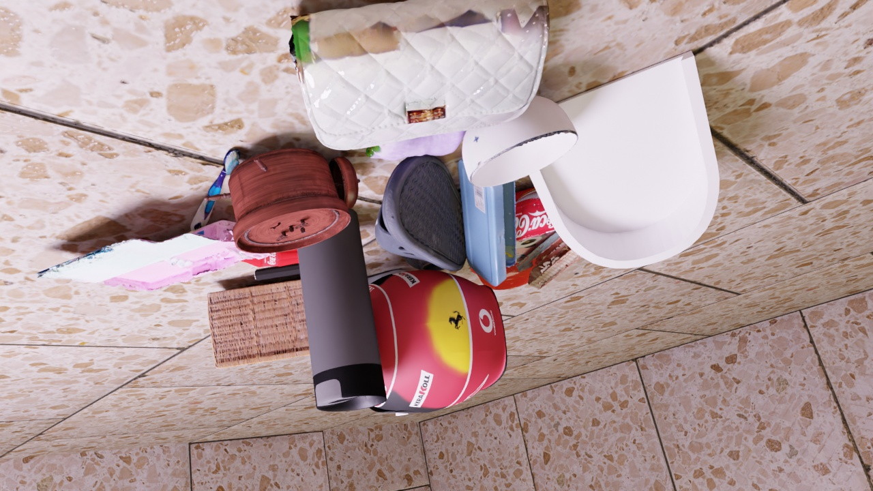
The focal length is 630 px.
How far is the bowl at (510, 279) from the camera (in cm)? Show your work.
Edges: (482, 284), (532, 269)
Real size parallel to the image plane ≈ 9.1 cm
Apparent size = √((532 − 482)² + (284 − 269)²) = 52 px
Depth = focal length × real size / apparent size = 630 × 9.1 / 52 = 110.2 cm
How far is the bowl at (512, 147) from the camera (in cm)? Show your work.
Edges: (465, 170), (568, 117)
Real size parallel to the image plane ≈ 11.5 cm
Apparent size = √((568 − 465)² + (170 − 117)²) = 116 px
Depth = focal length × real size / apparent size = 630 × 11.5 / 116 = 62.5 cm
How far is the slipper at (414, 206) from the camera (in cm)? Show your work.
Edges: (422, 156), (422, 261)
Real size parallel to the image plane ≈ 12.8 cm
Apparent size = 261 − 156 = 105 px
Depth = focal length × real size / apparent size = 630 × 12.8 / 105 = 76.8 cm
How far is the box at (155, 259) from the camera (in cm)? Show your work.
Edges: (38, 276), (232, 236)
Real size parallel to the image plane ≈ 23.6 cm
Apparent size = √((232 − 38)² + (276 − 236)²) = 198 px
Depth = focal length × real size / apparent size = 630 × 23.6 / 198 = 75.1 cm
